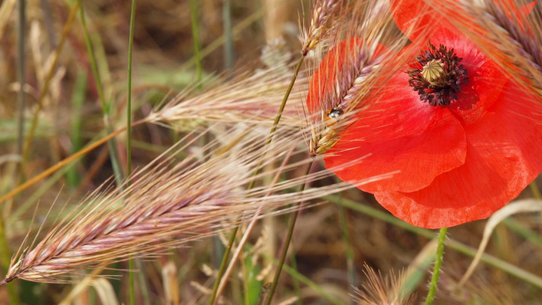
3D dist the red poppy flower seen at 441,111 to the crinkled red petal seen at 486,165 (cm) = 2.3
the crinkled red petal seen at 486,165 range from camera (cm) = 25.6
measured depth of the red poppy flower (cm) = 27.3
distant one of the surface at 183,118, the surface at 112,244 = surface at 183,118
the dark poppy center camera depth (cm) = 27.1
